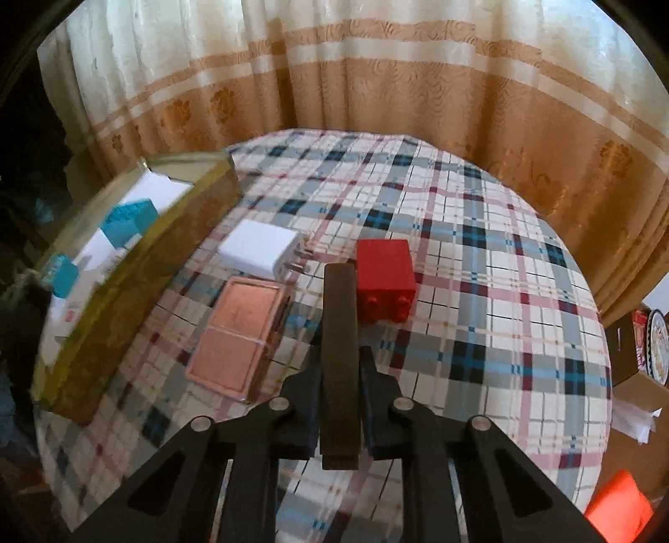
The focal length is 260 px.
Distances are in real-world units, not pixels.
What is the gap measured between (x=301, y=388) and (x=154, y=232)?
162 millimetres

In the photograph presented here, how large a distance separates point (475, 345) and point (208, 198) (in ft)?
0.782

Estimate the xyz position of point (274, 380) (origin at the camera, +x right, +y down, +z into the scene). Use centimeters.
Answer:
(-3.6, 5.2, 13.6)

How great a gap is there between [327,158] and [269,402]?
0.924 feet

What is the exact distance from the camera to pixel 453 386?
0.122 meters

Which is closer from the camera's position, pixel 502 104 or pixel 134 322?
pixel 134 322

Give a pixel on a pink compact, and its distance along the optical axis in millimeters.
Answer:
[238,334], 136 millimeters

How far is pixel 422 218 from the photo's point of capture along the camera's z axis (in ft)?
0.668

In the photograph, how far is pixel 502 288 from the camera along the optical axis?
0.153 m

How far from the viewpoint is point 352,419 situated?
9.1 centimetres

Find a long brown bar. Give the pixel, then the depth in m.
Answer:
[340, 334], 0.110 m

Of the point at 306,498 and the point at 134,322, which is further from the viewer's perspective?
the point at 134,322

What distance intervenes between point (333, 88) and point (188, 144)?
0.430 metres

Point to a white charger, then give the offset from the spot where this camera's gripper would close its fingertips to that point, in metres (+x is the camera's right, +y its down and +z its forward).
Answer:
[261,249], offset (-0.052, -0.063, 0.038)

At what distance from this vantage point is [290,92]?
35.2cm

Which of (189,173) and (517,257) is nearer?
(517,257)

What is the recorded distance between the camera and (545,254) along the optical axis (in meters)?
0.163

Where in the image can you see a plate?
[652, 343]

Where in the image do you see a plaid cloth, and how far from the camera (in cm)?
[502, 334], 13.4 cm

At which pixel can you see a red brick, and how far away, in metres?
(385, 284), 0.132 metres

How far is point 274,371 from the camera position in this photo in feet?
0.457

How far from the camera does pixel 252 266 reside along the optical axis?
0.540ft

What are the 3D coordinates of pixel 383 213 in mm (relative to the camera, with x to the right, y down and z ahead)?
(40, -65, 213)
